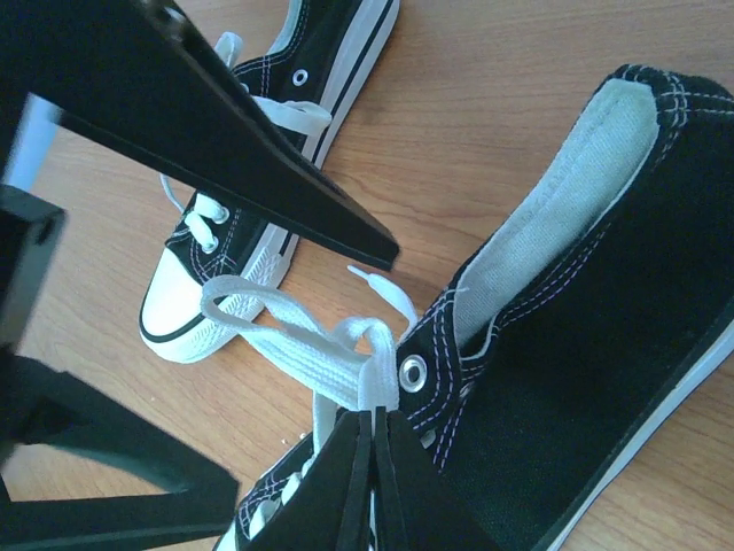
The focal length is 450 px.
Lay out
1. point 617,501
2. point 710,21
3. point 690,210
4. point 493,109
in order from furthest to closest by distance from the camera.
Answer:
point 493,109 → point 710,21 → point 617,501 → point 690,210

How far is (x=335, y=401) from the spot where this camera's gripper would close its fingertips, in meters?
0.020

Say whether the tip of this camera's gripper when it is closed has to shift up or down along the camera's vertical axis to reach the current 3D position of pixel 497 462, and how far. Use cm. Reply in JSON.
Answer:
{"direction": "down", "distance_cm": 2.0}

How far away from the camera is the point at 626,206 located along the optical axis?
0.116 meters

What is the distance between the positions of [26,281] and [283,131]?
5.85 inches

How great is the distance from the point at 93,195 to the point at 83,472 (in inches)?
10.69

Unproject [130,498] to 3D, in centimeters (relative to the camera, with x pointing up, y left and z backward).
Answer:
(-5.4, 5.8, -10.8)

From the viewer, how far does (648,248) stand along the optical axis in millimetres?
116

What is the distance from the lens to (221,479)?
0.127 m

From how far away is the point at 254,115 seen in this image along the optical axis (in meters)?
0.099

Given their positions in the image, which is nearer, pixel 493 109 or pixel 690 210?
pixel 690 210

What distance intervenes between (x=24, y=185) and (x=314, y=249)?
0.591m

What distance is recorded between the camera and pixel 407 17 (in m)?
0.251

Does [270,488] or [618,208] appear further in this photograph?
[270,488]

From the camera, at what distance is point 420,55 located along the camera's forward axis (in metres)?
0.238

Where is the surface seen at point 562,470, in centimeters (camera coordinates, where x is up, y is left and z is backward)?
(-5.3, -5.3, -12.1)

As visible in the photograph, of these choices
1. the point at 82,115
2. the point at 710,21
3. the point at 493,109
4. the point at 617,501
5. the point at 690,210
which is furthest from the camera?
the point at 493,109

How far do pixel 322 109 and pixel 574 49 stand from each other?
0.117 metres

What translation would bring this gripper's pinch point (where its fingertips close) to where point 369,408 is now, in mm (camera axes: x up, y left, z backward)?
(4, 1, -6)

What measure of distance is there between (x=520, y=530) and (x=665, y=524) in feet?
0.142

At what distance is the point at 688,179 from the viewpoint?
0.351 ft

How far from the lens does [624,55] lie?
173 millimetres

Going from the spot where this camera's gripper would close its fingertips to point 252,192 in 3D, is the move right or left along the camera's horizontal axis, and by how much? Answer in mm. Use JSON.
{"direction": "left", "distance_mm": 21}

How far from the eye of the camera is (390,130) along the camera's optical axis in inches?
9.25

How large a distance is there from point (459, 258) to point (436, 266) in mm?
11

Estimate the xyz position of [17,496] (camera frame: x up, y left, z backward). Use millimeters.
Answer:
(-181, 286, -364)
